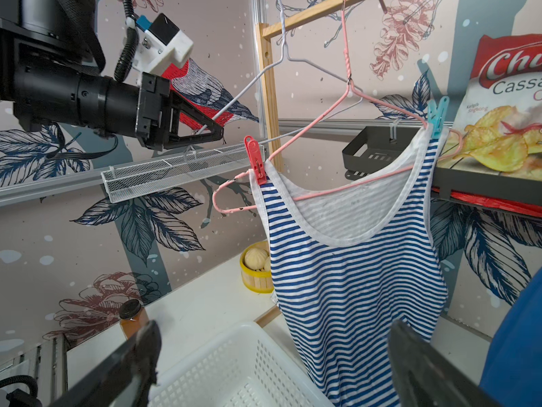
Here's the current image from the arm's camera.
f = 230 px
**Question:** Depth reading at the spot at pixel (420, 246)?
**Answer:** approximately 392 mm

**Question:** Depth reading at the spot at pixel (166, 227)?
**Answer:** approximately 723 mm

**Question:** Depth reading at the spot at pixel (390, 207)?
**Answer:** approximately 364 mm

**Question:** Depth reading at the spot at pixel (151, 224)?
**Answer:** approximately 690 mm

**Question:** Depth reading at the spot at pixel (30, 58)?
**Answer:** approximately 219 mm

**Question:** Depth reading at the spot at pixel (347, 345)?
**Answer:** approximately 366 mm

**Question:** Range to the spot at pixel (185, 181)?
**Answer:** approximately 610 mm

**Question:** Length of the straight line joining the spot at pixel (420, 246) and the spot at pixel (347, 345)?
**Answer:** approximately 198 mm

